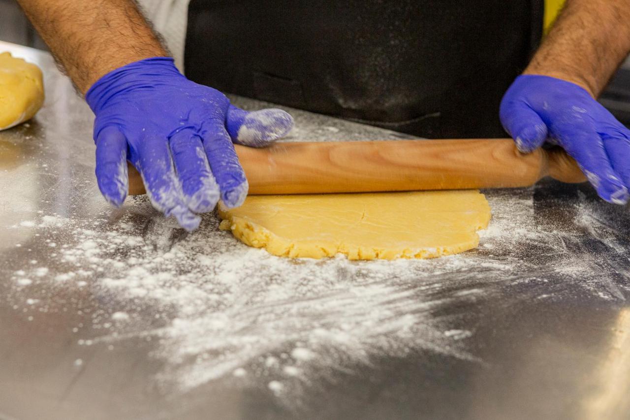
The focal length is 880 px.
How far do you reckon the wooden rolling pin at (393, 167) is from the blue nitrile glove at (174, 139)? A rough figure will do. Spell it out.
Two hundred four millimetres
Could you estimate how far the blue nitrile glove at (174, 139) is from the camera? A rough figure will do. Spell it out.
Seven hundred forty-six millimetres
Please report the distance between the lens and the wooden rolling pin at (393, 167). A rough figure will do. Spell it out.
Eight hundred twelve millimetres
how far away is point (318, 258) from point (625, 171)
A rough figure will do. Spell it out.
Two hundred ninety-eight millimetres
